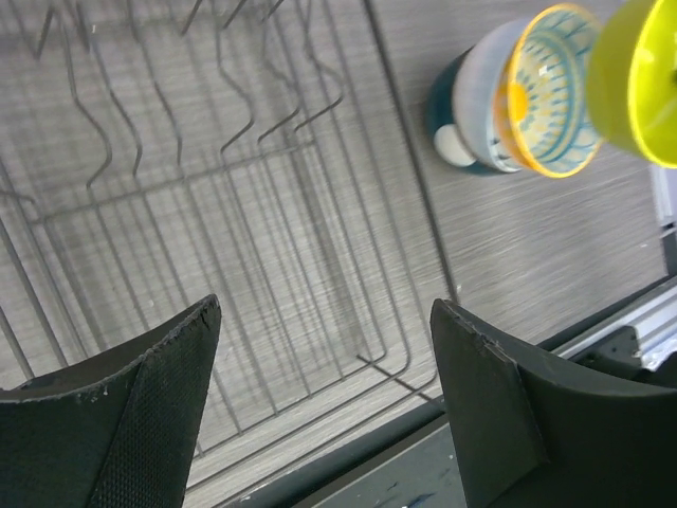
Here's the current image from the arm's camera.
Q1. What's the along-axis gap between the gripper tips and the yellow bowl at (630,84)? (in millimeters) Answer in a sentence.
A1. To be level with the yellow bowl at (630,84), the gripper must still advance 141 millimeters.

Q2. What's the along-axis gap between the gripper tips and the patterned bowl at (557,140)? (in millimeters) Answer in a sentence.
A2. To be level with the patterned bowl at (557,140), the gripper must still advance 219 millimeters.

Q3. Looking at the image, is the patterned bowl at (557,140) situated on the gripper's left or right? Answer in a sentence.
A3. Relative to the end effector, the patterned bowl at (557,140) falls on the right.

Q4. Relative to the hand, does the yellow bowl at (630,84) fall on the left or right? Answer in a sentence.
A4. To bring the tool in line with the yellow bowl at (630,84), nudge it right.

